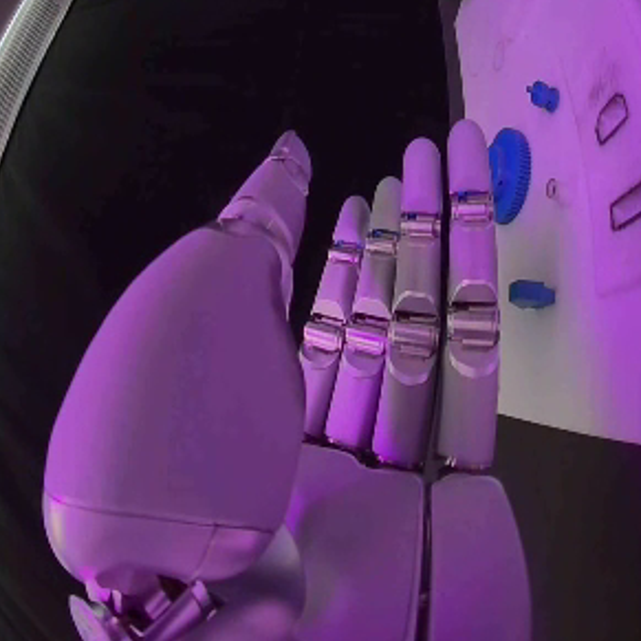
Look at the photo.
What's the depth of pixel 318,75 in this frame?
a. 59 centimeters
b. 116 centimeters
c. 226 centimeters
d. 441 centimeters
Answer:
a.
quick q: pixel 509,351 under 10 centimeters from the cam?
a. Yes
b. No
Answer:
b.
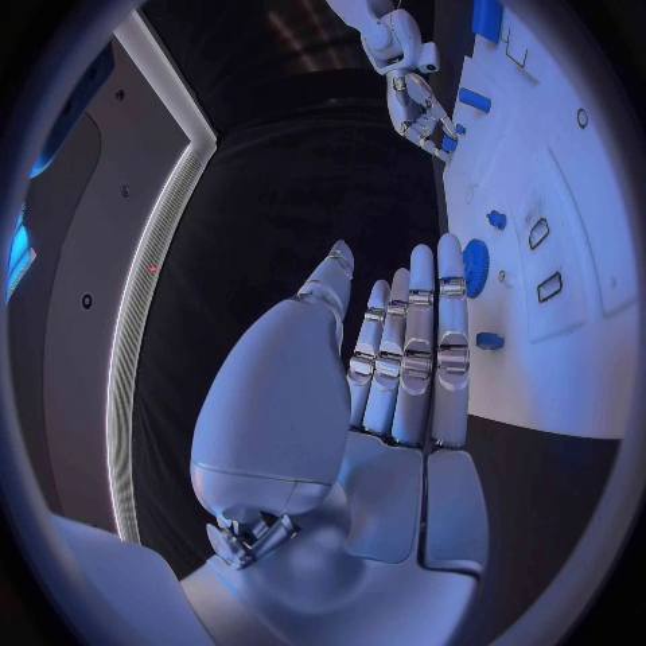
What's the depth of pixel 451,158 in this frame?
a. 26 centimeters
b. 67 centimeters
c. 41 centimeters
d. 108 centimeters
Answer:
a.
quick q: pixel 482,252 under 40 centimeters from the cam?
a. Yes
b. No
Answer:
a.
